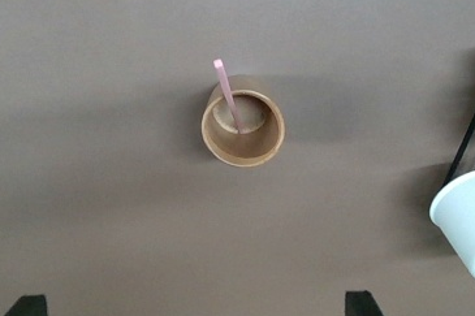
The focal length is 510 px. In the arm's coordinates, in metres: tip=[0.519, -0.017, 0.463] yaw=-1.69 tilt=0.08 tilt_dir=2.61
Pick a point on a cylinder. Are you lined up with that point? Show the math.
Cylinder: at (244, 128)
Where the gripper would land: (229, 106)
Error right in the picture ~ 0.015 m
Error up in the picture ~ -0.039 m
Picture right, in the arm's axes = (cos(yaw), sin(yaw)) = (cos(-1.69), sin(-1.69)) = (-0.119, -0.993)
Picture up, in the arm's axes = (-sin(yaw), cos(yaw)) = (0.993, -0.119)
Move = error right * picture right + error up * picture up = 0.015 * (-0.119, -0.993) + (-0.039) * (0.993, -0.119) = (-0.041, -0.010) m
Goal = tip + move = (0.519, -0.017) + (-0.041, -0.010) = (0.478, -0.027) m
Distance to move = sqrt((-0.041)**2 + (-0.010)**2) = 0.042 m
Lined up (within 0.02 m)? 0.042 >= 0.02, so no
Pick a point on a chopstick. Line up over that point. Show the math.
Chopstick: at (227, 90)
Where the gripper would land: (229, 106)
Error right in the picture ~ -0.003 m
Error up in the picture ~ 0.017 m
Picture right, in the arm's axes = (cos(yaw), sin(yaw)) = (cos(-1.69), sin(-1.69)) = (-0.119, -0.993)
Picture up, in the arm's axes = (-sin(yaw), cos(yaw)) = (0.993, -0.119)
Move = error right * picture right + error up * picture up = -0.003 * (-0.119, -0.993) + 0.017 * (0.993, -0.119) = (0.017, 0.001) m
Goal = tip + move = (0.519, -0.017) + (0.017, 0.001) = (0.536, -0.016) m
Distance to move = sqrt(0.017**2 + 0.001**2) = 0.017 m
Already lined up (within 0.02 m)? 0.017 < 0.02, so yes
